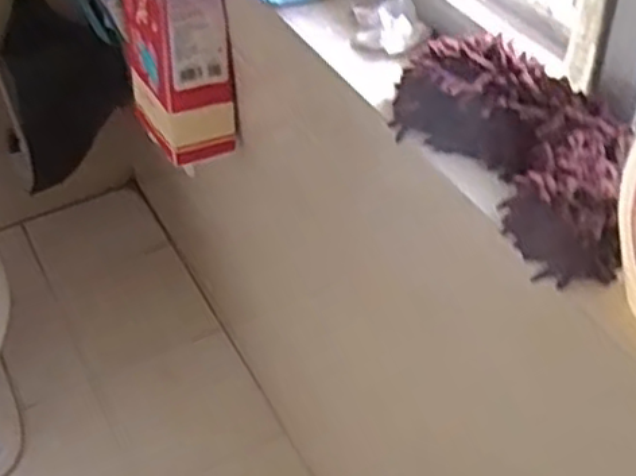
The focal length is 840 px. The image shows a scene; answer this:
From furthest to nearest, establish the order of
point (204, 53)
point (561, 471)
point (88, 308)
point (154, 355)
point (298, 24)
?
point (88, 308)
point (154, 355)
point (561, 471)
point (204, 53)
point (298, 24)

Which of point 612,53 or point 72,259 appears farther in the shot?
point 72,259

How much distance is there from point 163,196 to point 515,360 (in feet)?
3.289

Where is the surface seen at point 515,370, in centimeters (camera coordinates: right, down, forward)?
(36.4, 24.3, 153.0)

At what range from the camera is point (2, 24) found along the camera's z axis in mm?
1907

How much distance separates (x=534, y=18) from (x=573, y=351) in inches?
28.37

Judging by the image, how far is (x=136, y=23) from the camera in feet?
3.816

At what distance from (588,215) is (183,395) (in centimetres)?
128.3

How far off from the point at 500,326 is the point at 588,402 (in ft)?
0.674

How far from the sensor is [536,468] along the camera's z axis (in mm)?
1449

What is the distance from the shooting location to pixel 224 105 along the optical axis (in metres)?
1.155

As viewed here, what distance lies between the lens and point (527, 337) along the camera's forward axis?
1.520 m

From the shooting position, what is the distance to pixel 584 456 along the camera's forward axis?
4.674 feet

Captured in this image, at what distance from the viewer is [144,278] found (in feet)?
6.830

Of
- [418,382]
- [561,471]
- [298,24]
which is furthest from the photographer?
[418,382]

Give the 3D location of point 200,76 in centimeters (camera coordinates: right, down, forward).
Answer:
(-15.7, -21.6, 113.3)

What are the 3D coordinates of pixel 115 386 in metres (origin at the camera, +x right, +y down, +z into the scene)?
(-0.424, 0.311, 1.770)

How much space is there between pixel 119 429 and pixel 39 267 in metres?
0.600

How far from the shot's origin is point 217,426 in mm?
1672

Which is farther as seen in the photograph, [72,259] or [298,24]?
[72,259]

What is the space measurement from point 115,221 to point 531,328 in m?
1.188

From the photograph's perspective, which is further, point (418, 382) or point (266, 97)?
point (418, 382)

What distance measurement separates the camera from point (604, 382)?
144.9 centimetres
